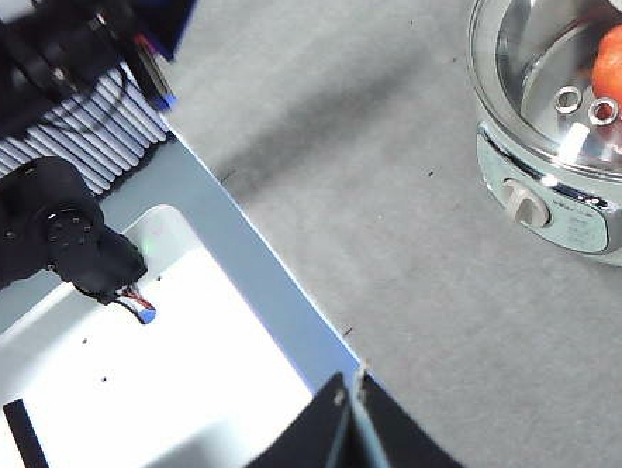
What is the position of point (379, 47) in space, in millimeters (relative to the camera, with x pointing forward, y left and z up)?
(643, -69, 187)

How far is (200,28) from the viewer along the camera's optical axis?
75.9cm

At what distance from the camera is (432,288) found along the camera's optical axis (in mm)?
505

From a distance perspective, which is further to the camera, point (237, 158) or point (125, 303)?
point (237, 158)

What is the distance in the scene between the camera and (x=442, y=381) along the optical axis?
1.536 ft

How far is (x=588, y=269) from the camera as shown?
463 millimetres

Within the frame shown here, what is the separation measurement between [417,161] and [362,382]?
1.507ft

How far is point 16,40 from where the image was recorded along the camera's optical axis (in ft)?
1.251

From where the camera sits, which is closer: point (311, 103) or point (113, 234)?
point (113, 234)

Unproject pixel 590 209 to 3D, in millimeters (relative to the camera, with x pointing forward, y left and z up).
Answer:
(372, -167, 15)

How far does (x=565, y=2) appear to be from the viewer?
0.478 meters

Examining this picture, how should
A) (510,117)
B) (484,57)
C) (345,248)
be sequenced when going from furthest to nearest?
(345,248), (484,57), (510,117)

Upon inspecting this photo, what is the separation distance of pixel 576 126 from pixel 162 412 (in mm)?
408

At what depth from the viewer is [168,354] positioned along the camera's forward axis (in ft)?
1.876

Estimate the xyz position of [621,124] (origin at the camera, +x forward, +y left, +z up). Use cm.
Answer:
(43.9, -21.8, 7.7)

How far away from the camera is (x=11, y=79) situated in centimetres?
39.4

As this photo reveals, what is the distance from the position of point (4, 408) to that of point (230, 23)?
0.468 m

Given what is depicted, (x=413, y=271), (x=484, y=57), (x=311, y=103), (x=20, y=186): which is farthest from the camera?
(x=311, y=103)

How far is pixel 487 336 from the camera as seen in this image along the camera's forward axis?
1.545ft

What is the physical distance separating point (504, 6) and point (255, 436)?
37.5cm

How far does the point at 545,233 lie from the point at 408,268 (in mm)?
125

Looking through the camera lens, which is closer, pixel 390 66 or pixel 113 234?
pixel 113 234

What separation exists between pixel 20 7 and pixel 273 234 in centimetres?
27.8
